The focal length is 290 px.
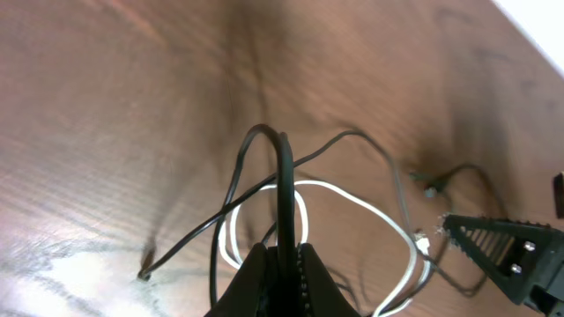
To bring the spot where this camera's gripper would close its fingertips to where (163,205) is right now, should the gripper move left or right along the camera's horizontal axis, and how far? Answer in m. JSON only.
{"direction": "left", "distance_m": 0.114}

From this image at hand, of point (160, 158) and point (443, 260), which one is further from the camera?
point (443, 260)

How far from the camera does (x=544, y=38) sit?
0.506 m

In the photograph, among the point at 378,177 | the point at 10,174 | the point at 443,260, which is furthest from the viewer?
the point at 443,260

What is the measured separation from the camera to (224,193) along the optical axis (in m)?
0.296

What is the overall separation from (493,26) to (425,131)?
0.239m

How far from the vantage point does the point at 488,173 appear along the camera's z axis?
0.470 m

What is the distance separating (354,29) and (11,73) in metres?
0.348

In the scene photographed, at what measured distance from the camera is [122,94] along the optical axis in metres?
0.257

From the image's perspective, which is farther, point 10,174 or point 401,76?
point 401,76

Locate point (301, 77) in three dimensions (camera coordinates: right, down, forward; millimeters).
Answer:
(20, -95, 330)

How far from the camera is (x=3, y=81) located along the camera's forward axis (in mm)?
225

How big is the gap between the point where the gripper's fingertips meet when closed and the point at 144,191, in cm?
21.4

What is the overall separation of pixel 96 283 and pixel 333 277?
0.250 meters

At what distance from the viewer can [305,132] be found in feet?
1.091

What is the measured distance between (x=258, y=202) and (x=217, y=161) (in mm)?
63

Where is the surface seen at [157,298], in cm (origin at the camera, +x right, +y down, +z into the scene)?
(-12.1, 13.3, 27.1)

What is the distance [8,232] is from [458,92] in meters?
0.558

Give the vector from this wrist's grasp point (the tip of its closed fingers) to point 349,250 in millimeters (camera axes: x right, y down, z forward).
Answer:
(83, 81, 264)

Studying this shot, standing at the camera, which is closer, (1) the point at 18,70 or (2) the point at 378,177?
(1) the point at 18,70

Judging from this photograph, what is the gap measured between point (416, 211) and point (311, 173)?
0.179m

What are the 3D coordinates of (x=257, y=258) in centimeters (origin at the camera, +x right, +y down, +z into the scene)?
(-0.7, 2.8, 8.0)

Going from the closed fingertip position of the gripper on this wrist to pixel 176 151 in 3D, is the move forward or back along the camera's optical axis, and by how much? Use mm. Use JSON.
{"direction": "forward", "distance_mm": 181}

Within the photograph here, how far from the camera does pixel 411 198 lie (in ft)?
1.317

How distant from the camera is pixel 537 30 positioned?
0.496 metres

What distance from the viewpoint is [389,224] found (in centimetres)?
38.5

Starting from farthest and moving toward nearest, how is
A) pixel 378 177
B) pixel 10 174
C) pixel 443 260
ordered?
pixel 443 260, pixel 378 177, pixel 10 174
